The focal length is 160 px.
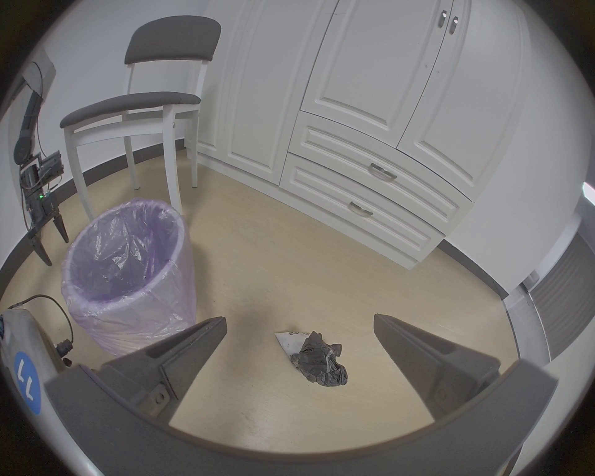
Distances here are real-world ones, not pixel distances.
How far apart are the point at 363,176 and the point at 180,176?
962mm

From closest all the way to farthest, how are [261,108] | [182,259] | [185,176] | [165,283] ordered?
[165,283] → [182,259] → [261,108] → [185,176]

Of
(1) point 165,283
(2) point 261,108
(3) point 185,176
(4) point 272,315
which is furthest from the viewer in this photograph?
(3) point 185,176

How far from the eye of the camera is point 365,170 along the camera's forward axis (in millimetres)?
567

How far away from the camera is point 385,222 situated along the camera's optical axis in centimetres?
64.7

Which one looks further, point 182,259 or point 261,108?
point 261,108

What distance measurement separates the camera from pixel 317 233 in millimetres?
732

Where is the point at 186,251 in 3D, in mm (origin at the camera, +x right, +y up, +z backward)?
(-177, -22, -224)

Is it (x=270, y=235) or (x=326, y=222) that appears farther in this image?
(x=326, y=222)

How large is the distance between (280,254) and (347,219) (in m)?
0.359

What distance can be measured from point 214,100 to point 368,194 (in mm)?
912

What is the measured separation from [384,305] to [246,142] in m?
0.951

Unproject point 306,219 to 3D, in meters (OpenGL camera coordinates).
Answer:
(0.048, 0.093, -0.795)

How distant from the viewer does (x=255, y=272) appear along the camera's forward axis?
49.3cm

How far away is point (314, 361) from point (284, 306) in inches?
8.27

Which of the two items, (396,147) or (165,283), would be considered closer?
(165,283)

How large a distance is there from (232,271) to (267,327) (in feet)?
0.653

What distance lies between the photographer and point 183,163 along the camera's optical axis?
888 mm

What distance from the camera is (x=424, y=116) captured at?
1.229ft

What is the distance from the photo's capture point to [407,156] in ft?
1.557

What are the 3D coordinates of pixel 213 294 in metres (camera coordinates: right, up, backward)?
(-0.232, -0.157, -0.399)

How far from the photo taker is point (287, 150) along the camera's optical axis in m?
0.658

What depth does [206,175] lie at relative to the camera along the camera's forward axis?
0.841 m
